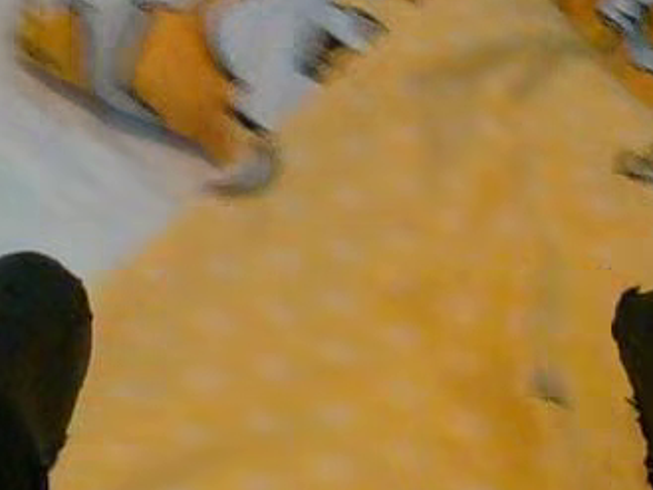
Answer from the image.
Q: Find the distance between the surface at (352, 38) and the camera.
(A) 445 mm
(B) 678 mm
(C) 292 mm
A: A
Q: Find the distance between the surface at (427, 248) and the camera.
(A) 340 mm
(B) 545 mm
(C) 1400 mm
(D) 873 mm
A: A
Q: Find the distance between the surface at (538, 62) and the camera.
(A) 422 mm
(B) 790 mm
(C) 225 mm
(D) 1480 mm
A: A
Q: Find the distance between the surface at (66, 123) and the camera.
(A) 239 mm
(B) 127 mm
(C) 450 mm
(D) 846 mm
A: C
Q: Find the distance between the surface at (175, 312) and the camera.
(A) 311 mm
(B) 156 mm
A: A
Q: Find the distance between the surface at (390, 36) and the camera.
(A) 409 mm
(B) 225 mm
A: A
